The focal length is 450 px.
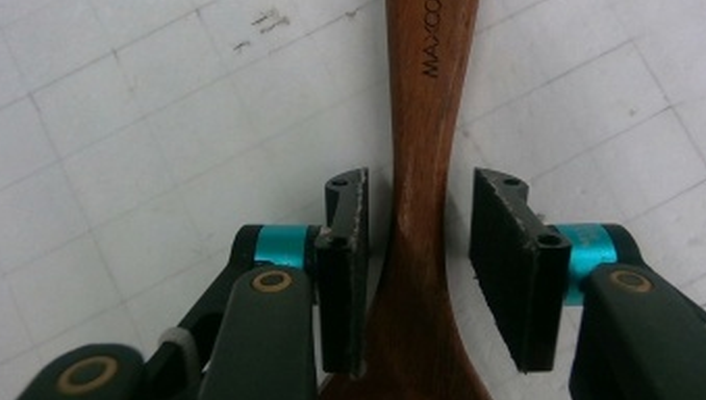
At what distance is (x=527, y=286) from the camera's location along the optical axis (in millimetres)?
68

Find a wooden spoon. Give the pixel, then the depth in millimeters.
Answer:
(432, 98), 87 millimeters

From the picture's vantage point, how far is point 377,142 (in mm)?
112

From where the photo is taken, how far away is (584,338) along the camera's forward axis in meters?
0.07

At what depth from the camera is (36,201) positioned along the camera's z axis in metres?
0.12

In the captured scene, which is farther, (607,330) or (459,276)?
(459,276)

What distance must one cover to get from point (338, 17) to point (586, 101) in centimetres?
6.5

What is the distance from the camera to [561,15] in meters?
0.11

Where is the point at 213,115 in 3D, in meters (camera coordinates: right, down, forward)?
(-0.035, -0.021, 0.115)

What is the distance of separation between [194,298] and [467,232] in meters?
0.07

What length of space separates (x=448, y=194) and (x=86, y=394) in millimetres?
82

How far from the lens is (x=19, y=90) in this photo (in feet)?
0.39

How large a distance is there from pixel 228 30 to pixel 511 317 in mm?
95

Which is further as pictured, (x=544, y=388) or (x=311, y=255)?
(x=544, y=388)

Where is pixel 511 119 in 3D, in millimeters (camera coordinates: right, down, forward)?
(39, -20, 110)

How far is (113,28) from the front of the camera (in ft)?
0.39

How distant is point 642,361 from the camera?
5.0 centimetres
